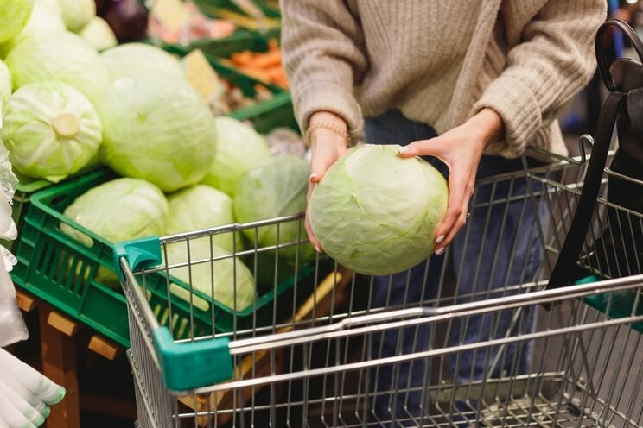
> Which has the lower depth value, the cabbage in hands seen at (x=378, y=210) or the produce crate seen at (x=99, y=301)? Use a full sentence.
In the depth comparison of the cabbage in hands seen at (x=378, y=210) and the produce crate seen at (x=99, y=301), the closer one is the cabbage in hands.
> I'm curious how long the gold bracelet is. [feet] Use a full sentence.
The overall length of the gold bracelet works out to 0.2 ft.
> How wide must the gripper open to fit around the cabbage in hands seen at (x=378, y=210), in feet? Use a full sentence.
The span of the cabbage in hands seen at (x=378, y=210) from edge to edge is 0.7 ft.
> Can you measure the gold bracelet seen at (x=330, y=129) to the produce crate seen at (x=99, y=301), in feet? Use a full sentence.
The real-world distance between the gold bracelet seen at (x=330, y=129) and the produce crate seen at (x=99, y=301) is approximately 1.6 ft.
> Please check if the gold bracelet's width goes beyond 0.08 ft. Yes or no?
Yes
